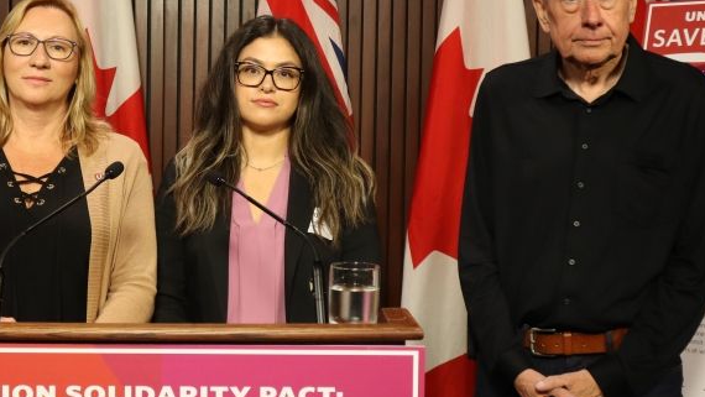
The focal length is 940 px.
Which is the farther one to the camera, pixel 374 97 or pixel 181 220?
pixel 374 97

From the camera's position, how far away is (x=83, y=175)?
2.00 m

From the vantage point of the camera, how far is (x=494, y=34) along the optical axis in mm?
2985

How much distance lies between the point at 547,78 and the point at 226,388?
1.05 metres

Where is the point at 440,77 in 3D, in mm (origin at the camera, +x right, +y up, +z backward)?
(276, 381, -2988)

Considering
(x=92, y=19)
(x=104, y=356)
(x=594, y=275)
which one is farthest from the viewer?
(x=92, y=19)

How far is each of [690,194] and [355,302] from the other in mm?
868

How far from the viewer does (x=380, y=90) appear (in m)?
3.23

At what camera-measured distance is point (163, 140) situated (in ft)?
10.4

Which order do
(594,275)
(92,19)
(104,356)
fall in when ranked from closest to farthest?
(104,356) → (594,275) → (92,19)

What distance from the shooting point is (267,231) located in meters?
2.08

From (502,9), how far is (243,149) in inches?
47.2

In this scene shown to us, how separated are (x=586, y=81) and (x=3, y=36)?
1.25 m

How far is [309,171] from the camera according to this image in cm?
212

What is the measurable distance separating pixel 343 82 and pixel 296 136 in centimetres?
85

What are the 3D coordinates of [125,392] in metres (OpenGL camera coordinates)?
(-0.31, -0.27, -1.28)

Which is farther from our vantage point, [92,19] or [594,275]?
[92,19]

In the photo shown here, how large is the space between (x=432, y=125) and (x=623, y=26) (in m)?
1.10

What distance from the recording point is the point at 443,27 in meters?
3.01

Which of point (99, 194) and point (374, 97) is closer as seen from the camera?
point (99, 194)

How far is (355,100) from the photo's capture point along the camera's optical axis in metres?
3.23

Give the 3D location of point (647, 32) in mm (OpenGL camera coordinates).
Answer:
(752, 425, -2478)

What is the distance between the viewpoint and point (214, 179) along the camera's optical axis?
64.1 inches
